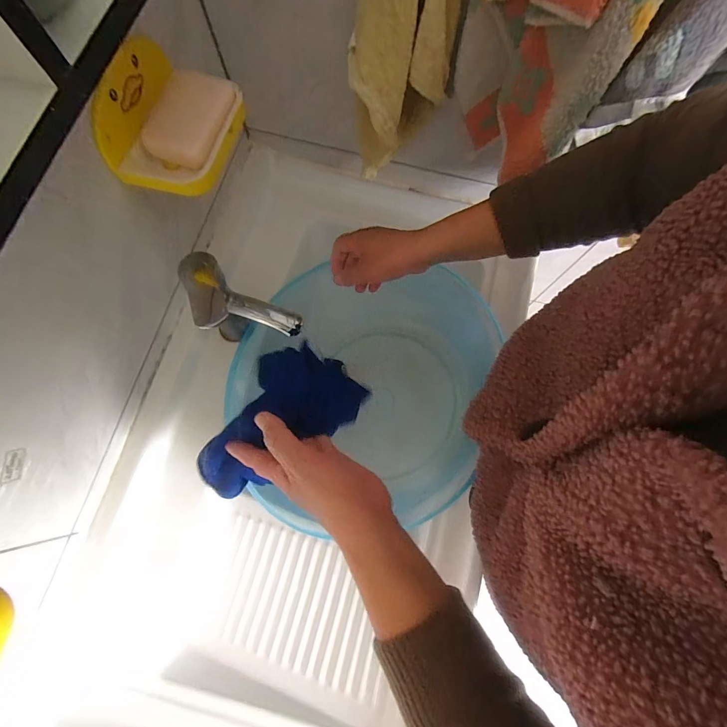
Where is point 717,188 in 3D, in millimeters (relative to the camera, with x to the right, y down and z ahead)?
(157, -78, 165)

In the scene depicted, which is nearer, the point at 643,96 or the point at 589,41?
the point at 589,41

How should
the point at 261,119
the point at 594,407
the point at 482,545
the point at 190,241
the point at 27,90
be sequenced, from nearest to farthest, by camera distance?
1. the point at 594,407
2. the point at 27,90
3. the point at 482,545
4. the point at 190,241
5. the point at 261,119

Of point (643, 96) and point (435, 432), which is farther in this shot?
point (435, 432)

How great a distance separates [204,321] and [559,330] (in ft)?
0.99

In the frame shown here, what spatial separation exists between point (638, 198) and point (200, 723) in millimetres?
722

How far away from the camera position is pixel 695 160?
11.50 inches

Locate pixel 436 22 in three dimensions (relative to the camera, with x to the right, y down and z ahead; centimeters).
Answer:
(6.5, -30.4, 33.4)

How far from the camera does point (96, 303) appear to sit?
453mm

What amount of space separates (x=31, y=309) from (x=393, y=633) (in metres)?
0.48

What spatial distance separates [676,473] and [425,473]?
1.378 feet

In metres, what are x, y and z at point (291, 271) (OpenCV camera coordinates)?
(-0.116, -0.149, 0.604)

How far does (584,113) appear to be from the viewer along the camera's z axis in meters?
0.34

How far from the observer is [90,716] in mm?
421

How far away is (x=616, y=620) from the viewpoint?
14.1 centimetres

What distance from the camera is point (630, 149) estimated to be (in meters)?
0.30

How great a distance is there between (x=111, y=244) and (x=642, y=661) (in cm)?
56.4

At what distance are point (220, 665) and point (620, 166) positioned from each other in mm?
713

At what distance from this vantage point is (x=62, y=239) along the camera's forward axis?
0.42 m

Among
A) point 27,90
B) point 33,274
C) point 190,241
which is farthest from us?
point 190,241

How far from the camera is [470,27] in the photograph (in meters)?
0.35

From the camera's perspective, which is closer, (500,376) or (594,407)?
(594,407)

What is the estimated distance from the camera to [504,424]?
0.766 ft
